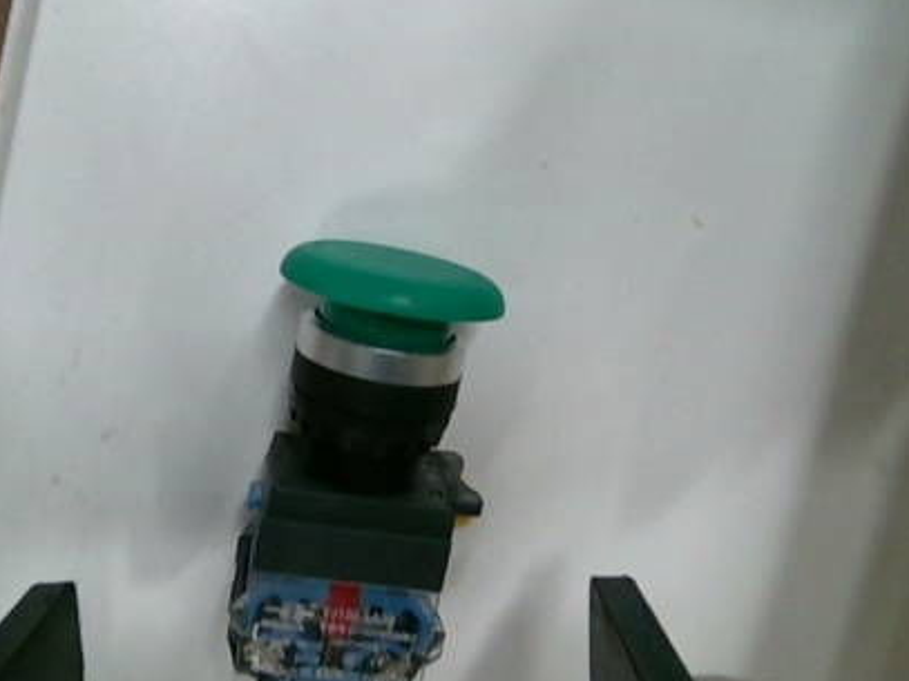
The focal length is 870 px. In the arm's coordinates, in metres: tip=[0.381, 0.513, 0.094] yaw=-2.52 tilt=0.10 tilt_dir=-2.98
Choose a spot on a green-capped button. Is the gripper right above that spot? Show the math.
Green-capped button: pixel (389, 289)
Going straight down, the gripper lands at: (334, 594)
Offset right in the image ≈ 0.010 m
Offset up in the image ≈ 0.062 m
Image right, in the arm's axes = (cos(yaw), sin(yaw)) = (cos(-2.52), sin(-2.52)) = (-0.813, -0.582)
Image up, in the arm's axes = (-sin(yaw), cos(yaw)) = (0.582, -0.813)
Move = offset right * image right + offset up * image up = 0.010 * (-0.813, -0.582) + 0.062 * (0.582, -0.813) = (0.028, -0.056) m
New position = tip + move = (0.381, 0.513) + (0.028, -0.056) = (0.409, 0.457) m
Distance to move = sqrt(0.028^2 + (-0.056)^2) = 0.063 m
Lined up (within 0.02 m)? 0.063 >= 0.02, so no
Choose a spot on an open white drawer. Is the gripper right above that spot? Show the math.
Open white drawer: pixel (563, 54)
Going straight down, the gripper lands at: (334, 594)
Offset right in the image ≈ 0.048 m
Offset up in the image ≈ 0.101 m
Image right, in the arm's axes = (cos(yaw), sin(yaw)) = (cos(-2.52), sin(-2.52)) = (-0.813, -0.582)
Image up, in the arm's axes = (-sin(yaw), cos(yaw)) = (0.582, -0.813)
Move = offset right * image right + offset up * image up = 0.048 * (-0.813, -0.582) + 0.101 * (0.582, -0.813) = (0.020, -0.110) m
New position = tip + move = (0.381, 0.513) + (0.020, -0.110) = (0.401, 0.403) m
Distance to move = sqrt(0.020^2 + (-0.110)^2) = 0.112 m
Lined up (within 0.02 m)? 0.112 >= 0.02, so no
